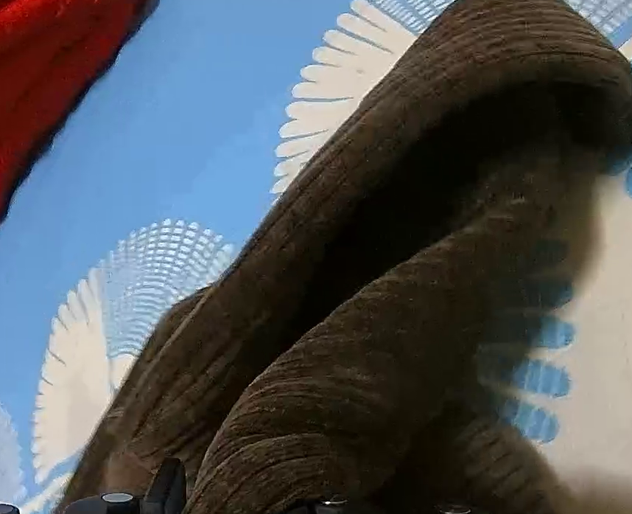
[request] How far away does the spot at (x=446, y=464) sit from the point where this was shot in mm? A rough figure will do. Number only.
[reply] 161
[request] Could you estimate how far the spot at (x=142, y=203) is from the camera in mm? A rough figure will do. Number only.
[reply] 423
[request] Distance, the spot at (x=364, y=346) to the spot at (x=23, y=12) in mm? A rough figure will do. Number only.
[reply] 549
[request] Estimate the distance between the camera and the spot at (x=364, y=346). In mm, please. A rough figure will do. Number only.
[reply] 135
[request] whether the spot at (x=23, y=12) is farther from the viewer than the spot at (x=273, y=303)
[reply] yes
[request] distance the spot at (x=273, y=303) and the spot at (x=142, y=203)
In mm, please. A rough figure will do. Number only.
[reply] 297
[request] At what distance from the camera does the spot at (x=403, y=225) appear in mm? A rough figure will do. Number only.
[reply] 172
